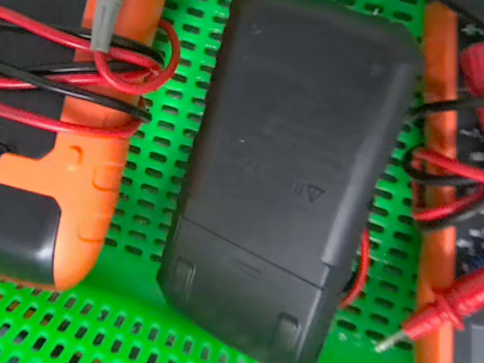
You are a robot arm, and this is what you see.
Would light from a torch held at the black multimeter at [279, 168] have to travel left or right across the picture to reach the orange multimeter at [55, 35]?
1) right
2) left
2

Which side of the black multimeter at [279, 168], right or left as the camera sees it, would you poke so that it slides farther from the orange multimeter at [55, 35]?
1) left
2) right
1

